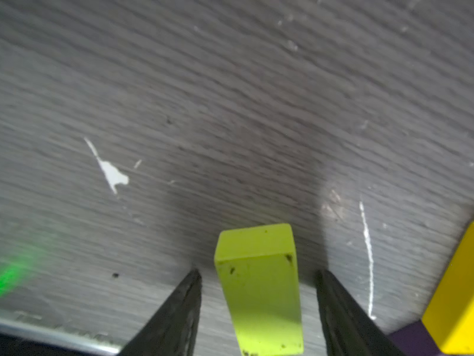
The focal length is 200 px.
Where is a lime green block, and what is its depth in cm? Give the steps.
Position in the image: (255, 252)
Opposite edges: (225, 295), (298, 288)
Apparent span = √((298 - 225)² + (295 - 288)²) = 73 px
Real span ≈ 2.8 cm
Distance from the camera = focal length · real span / apparent span = 200 · 2.8 / 73 = 7.7 cm
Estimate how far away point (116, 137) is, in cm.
6.9
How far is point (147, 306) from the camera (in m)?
0.103
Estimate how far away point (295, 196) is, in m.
0.077
